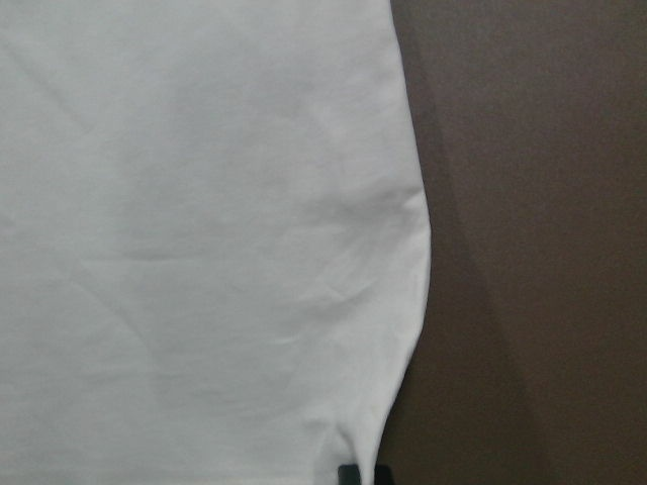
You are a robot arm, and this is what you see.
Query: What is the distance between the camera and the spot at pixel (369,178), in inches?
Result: 7.4 inches
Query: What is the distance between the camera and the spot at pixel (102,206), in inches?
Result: 8.1 inches
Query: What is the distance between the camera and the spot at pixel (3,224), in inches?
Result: 8.4 inches
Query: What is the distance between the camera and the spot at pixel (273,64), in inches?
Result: 7.8 inches
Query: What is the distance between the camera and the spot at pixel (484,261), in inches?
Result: 7.0 inches
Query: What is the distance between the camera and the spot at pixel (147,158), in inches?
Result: 8.1 inches
